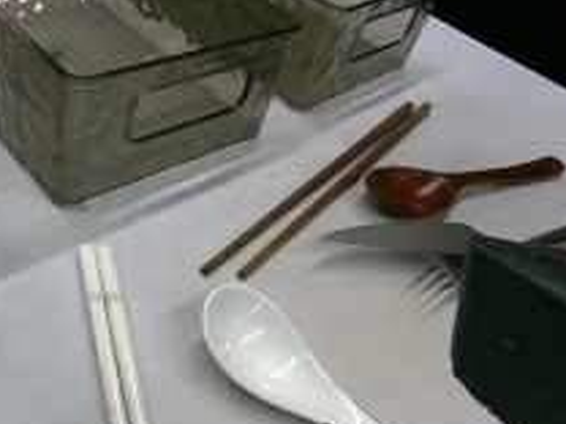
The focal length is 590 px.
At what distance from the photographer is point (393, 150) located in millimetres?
420

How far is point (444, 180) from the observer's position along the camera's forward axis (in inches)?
14.79

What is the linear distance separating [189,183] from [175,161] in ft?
0.05

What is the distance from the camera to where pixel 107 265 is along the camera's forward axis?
0.27 meters

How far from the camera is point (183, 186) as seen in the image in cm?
32.6

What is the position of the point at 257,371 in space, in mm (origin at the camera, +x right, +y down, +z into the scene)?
(-11, 65, 243)

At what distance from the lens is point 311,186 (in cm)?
35.8

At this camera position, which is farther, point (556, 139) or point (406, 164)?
point (556, 139)

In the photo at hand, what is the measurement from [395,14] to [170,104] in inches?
7.01

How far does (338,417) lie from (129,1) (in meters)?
0.33

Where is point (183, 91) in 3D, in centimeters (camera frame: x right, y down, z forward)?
(-6.7, -8.1, 39.2)

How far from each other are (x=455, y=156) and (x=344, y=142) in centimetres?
8.5

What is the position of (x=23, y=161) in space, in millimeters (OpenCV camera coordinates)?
(-136, -27, 291)

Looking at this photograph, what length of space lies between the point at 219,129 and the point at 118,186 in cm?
7.1

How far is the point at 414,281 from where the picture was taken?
32.9cm

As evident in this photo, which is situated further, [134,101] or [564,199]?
[564,199]

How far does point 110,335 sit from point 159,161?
109 millimetres

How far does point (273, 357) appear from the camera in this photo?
25.0 cm

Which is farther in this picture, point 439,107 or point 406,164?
point 439,107

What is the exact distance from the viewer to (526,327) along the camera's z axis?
0.09 m

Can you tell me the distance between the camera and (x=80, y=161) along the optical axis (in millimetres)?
267

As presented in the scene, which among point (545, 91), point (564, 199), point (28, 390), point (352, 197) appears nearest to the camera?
point (28, 390)

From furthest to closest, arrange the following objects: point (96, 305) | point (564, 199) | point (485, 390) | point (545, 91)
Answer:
point (545, 91), point (564, 199), point (96, 305), point (485, 390)
